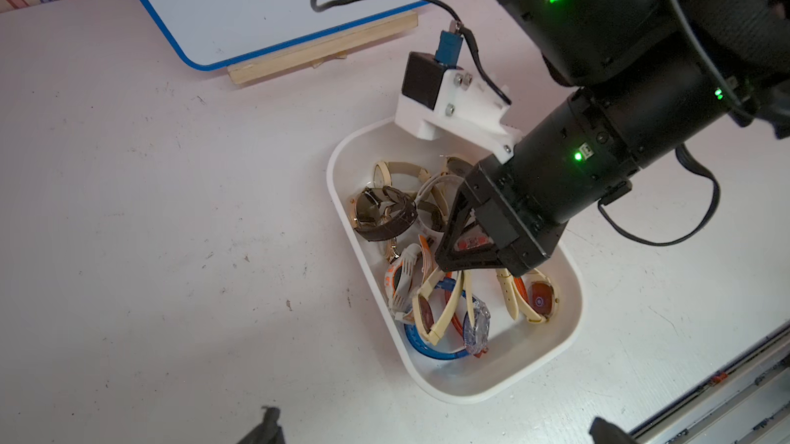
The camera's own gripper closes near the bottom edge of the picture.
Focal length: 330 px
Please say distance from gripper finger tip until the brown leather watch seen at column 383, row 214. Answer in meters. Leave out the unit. 0.247
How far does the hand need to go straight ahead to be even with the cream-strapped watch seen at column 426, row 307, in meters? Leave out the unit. 0.183
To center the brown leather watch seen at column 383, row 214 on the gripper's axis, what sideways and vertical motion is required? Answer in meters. left by 0.048 and down by 0.024
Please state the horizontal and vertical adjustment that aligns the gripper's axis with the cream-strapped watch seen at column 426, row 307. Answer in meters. left by 0.006 and down by 0.085
